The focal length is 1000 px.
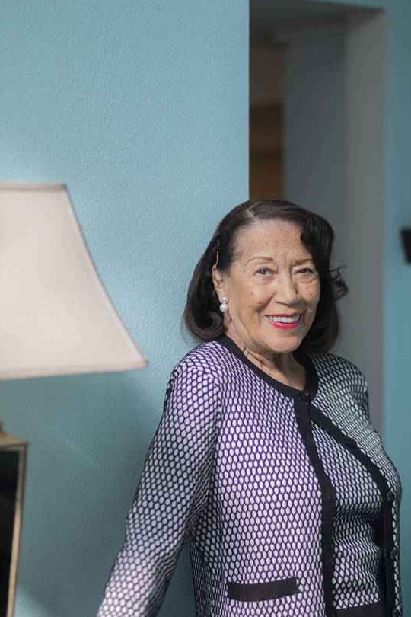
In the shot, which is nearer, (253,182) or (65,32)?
(65,32)

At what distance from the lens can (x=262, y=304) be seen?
5.20ft

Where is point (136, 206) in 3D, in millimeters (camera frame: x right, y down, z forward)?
(-112, -166, 1623)

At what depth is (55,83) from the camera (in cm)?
152

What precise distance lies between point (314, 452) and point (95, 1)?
783 millimetres

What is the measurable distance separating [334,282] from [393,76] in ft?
5.03

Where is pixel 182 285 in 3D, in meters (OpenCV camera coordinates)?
(-0.04, -0.04, 1.70)

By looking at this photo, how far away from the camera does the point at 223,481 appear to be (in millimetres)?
1508

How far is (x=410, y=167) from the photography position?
10.5 feet

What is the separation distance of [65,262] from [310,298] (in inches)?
22.1

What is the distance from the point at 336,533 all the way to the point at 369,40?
6.58 feet

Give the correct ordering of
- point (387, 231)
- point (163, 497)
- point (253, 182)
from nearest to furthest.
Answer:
point (163, 497) < point (387, 231) < point (253, 182)

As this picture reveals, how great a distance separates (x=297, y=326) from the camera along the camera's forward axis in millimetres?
1616

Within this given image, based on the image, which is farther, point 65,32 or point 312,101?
point 312,101

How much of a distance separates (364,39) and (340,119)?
1.09 ft

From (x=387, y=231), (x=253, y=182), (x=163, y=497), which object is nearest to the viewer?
(x=163, y=497)

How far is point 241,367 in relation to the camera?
5.25ft

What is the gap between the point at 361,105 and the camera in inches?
126

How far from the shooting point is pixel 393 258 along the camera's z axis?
317 centimetres

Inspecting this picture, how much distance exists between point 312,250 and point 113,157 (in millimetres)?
354

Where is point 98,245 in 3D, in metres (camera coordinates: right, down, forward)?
(-0.17, -0.10, 1.58)

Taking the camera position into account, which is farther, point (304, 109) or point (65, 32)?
point (304, 109)

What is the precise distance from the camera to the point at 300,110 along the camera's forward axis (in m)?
3.57
